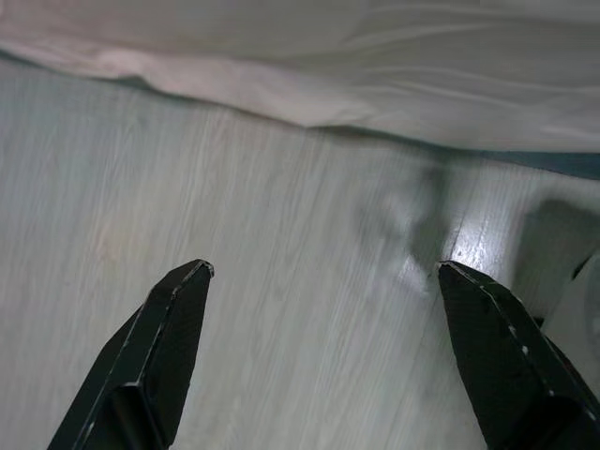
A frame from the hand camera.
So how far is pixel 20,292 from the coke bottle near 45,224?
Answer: I'd need a view that shows the coke bottle, and this one doesn't.
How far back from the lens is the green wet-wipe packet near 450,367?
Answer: This photo doesn't show any green wet-wipe packet.
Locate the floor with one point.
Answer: 233,281
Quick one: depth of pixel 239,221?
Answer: Close to 0.568 m.
